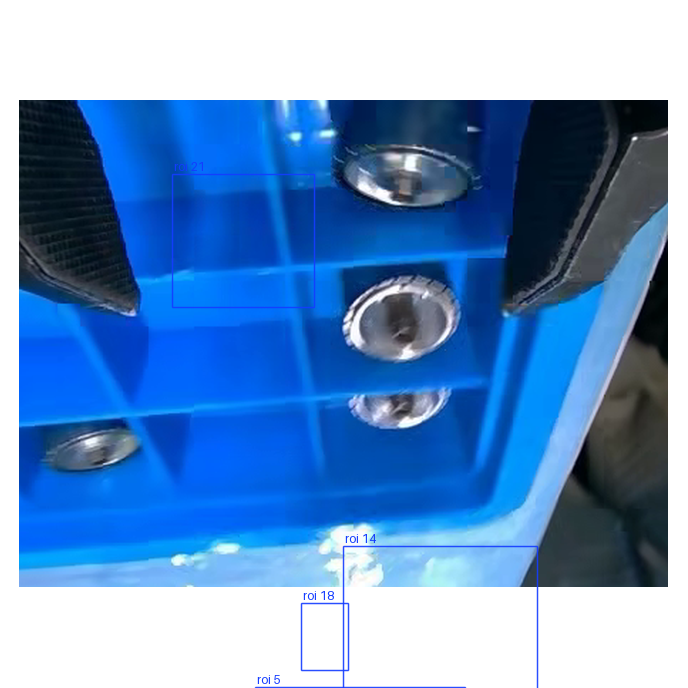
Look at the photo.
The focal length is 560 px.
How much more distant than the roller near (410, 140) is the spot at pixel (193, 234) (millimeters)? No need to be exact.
around 25 mm

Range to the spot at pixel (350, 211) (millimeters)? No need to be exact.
around 145 mm

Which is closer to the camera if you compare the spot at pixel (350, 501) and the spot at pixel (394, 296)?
the spot at pixel (394, 296)

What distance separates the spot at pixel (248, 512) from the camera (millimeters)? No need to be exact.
around 186 mm

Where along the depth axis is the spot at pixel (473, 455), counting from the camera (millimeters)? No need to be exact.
around 188 mm

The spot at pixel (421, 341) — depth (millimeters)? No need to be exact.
around 161 mm

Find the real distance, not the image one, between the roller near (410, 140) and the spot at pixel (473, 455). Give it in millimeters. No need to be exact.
around 111 mm

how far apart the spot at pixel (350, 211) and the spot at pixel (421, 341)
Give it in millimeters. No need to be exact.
around 42 mm

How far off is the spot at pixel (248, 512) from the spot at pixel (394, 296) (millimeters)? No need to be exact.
around 87 mm

